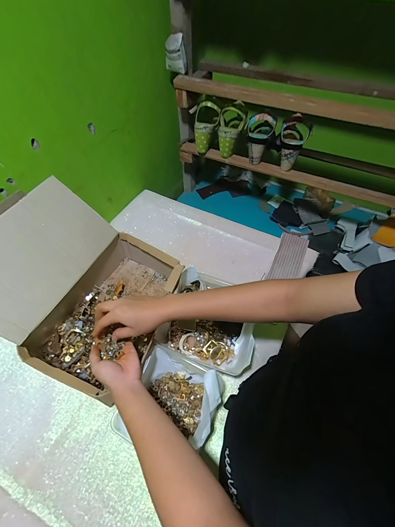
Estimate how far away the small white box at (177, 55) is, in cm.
67.0
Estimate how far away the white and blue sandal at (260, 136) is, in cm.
73.0
